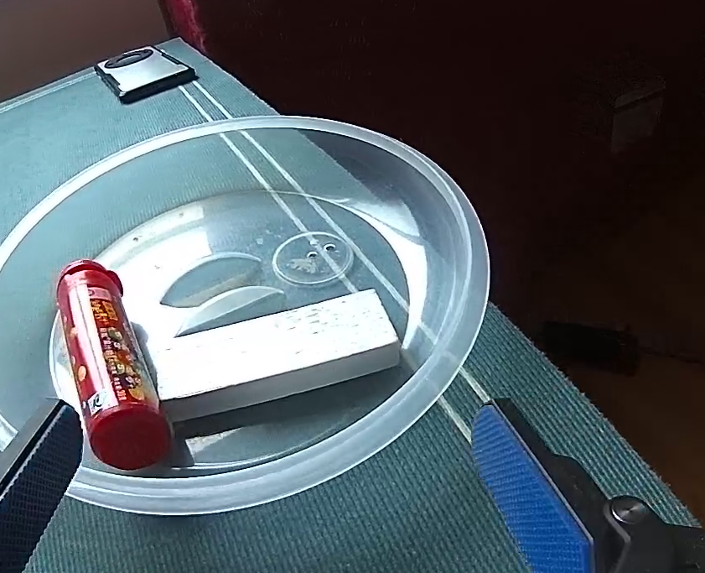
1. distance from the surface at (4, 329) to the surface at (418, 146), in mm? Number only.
620
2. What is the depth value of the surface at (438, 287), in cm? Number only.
21.3
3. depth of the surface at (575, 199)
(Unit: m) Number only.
0.994
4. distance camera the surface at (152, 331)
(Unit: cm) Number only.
21.5
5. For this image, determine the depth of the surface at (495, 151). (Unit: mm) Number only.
800
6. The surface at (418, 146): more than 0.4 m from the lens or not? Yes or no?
Yes
